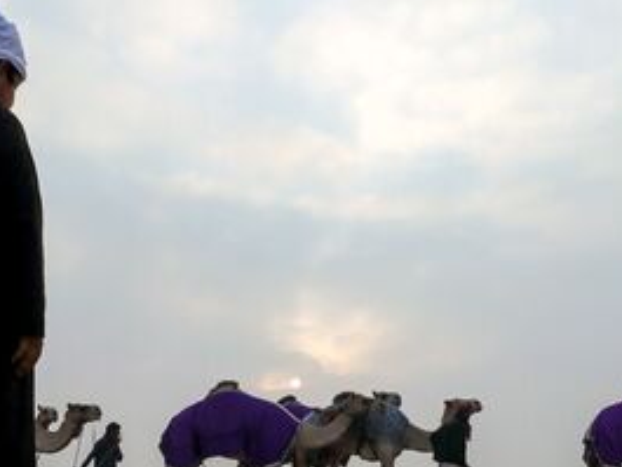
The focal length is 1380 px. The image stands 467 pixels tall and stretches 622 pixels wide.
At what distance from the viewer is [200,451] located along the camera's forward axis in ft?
74.9

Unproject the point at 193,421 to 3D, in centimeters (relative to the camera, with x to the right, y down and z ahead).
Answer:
(-194, 311, 2294)

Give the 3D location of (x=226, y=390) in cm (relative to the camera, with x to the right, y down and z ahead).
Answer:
(-142, 264, 2326)

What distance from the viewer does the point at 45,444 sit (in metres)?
22.5

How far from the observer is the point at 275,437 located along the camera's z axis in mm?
22819

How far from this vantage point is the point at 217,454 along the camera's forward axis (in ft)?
74.7

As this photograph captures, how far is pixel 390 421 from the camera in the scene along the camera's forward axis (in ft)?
75.8

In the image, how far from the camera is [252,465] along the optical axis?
898 inches

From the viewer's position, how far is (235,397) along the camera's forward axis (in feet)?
76.0

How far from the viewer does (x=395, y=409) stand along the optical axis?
23.3m

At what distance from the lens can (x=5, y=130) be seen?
6220 mm
